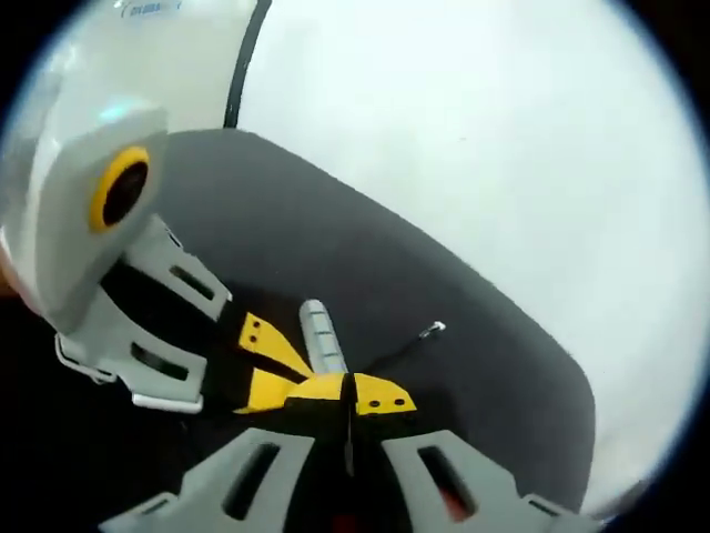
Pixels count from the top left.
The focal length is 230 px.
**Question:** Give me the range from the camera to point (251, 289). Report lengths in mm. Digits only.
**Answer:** 169

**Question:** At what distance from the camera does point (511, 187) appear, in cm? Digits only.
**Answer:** 24.2

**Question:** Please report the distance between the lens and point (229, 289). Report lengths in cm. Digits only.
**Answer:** 16.1

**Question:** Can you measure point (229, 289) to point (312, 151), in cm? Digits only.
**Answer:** 41.3

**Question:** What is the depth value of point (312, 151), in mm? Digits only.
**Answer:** 472

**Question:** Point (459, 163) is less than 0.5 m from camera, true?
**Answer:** yes

